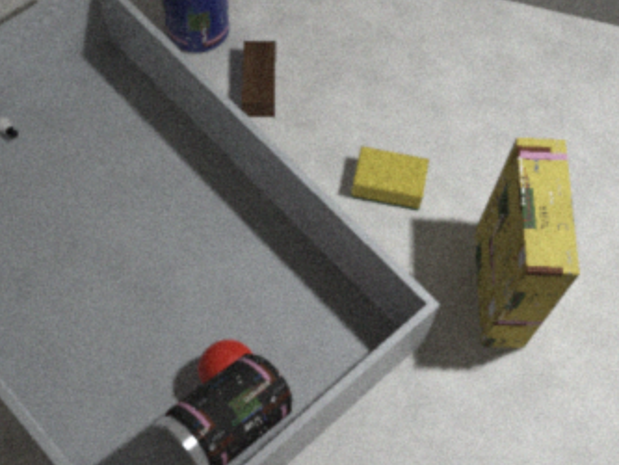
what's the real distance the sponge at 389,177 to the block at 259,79 Roughly 21.9 cm.
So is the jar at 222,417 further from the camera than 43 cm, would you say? yes
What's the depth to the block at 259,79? It's about 118.4 cm away.
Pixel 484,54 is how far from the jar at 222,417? The distance is about 66.2 cm.
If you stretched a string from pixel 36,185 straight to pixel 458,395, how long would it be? The distance is about 57.7 cm.
